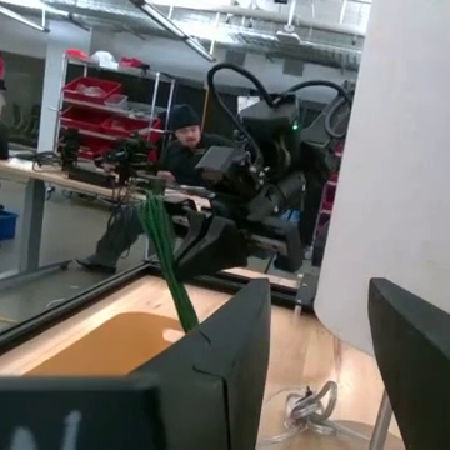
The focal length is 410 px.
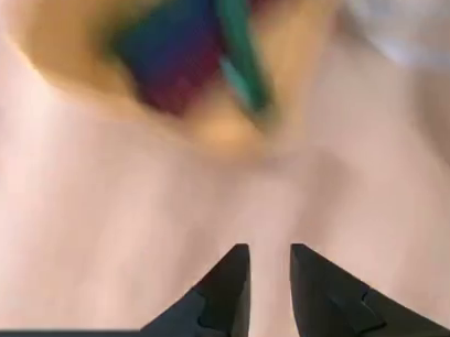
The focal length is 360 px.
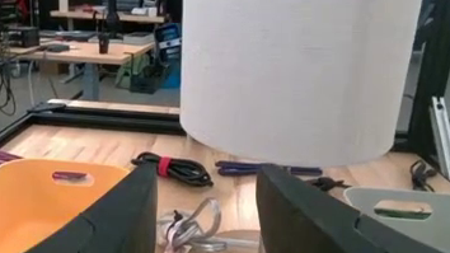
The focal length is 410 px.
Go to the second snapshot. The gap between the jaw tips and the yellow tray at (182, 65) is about 16 centimetres.
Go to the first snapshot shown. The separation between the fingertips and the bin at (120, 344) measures 40 centimetres.
